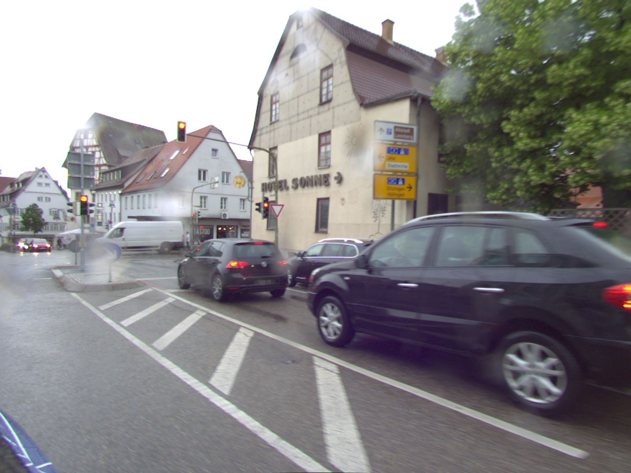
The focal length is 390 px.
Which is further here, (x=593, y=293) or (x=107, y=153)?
(x=107, y=153)

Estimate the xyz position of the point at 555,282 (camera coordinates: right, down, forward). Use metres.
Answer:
(1.90, 0.35, 3.08)

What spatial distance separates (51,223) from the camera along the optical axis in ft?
262

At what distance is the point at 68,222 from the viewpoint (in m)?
69.0

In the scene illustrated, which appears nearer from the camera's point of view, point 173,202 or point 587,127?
point 587,127

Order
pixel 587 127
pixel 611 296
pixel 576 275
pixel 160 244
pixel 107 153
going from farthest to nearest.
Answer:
1. pixel 107 153
2. pixel 160 244
3. pixel 587 127
4. pixel 576 275
5. pixel 611 296

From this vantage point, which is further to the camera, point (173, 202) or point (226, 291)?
point (173, 202)

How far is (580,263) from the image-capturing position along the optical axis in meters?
3.01

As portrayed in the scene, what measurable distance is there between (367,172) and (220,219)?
26.6 metres

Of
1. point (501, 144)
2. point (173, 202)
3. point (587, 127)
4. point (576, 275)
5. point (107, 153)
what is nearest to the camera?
point (576, 275)

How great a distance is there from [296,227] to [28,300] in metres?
12.8

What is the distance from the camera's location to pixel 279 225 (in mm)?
21916

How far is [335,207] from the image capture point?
1793 centimetres

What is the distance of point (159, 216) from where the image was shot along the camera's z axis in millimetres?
37357

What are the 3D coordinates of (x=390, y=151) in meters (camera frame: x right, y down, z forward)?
(2.62, -2.89, 13.64)

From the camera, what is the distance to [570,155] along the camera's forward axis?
9.12 metres

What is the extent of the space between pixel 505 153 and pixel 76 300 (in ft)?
38.7

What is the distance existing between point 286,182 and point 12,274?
12463mm

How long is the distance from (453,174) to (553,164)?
609 centimetres

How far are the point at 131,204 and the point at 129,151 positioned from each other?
29.2 m

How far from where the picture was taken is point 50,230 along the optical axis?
79805 millimetres

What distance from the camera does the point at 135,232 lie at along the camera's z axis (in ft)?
97.8

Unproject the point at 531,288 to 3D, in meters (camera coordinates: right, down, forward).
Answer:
(1.77, 0.41, 3.18)
